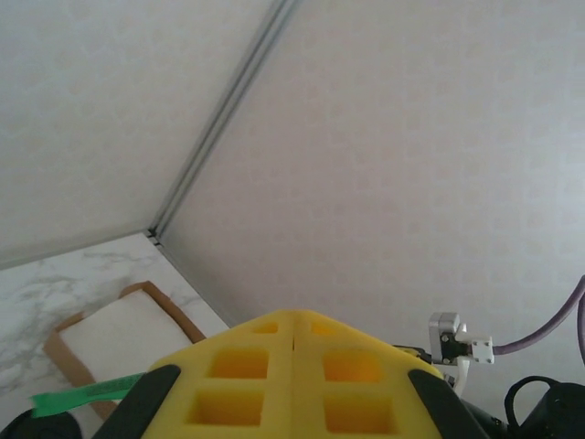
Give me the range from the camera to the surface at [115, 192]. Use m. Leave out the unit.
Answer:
0.755
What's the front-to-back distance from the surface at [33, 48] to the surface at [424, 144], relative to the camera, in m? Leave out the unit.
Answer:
0.230
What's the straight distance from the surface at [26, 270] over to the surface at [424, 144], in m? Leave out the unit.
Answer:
0.775
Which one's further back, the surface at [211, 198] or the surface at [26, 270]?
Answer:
surface at [211, 198]
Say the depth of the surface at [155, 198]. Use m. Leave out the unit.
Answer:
0.896
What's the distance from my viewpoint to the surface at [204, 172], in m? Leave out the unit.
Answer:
0.894
